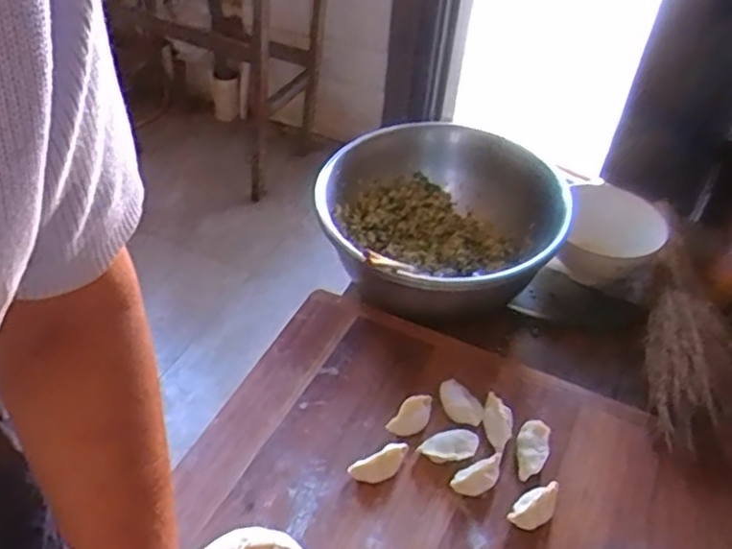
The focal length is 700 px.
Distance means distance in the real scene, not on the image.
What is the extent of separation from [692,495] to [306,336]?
14.95 inches

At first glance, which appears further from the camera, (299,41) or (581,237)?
(299,41)

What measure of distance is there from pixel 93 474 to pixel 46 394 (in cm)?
4.7

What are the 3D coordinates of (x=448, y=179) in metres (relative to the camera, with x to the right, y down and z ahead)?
(0.103, -0.119, 0.872)

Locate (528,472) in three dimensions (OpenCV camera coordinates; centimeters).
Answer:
(13.8, 16.9, 59.6)

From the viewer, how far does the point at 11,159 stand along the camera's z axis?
215 mm

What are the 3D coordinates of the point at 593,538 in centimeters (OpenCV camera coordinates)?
(18.5, 21.5, 56.9)

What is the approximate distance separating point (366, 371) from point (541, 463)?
0.596ft

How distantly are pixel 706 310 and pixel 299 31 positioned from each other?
4.666 feet

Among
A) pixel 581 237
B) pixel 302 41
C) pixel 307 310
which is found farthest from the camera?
pixel 302 41

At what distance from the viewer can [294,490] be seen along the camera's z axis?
0.578 meters

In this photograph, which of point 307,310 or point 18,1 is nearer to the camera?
point 18,1

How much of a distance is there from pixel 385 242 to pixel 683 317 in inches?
13.31

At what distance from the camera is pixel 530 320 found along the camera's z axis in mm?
773

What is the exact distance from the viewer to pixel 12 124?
211mm

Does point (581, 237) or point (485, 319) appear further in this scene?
point (581, 237)

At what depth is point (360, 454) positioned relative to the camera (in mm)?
606

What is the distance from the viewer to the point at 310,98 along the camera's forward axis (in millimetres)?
1987

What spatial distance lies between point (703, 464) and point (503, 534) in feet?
0.656

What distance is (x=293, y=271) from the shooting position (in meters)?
1.595

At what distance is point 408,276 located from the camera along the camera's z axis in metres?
0.671

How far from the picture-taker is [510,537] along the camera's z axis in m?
0.562

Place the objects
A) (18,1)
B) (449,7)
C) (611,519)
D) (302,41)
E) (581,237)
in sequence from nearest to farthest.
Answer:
(18,1)
(611,519)
(581,237)
(449,7)
(302,41)
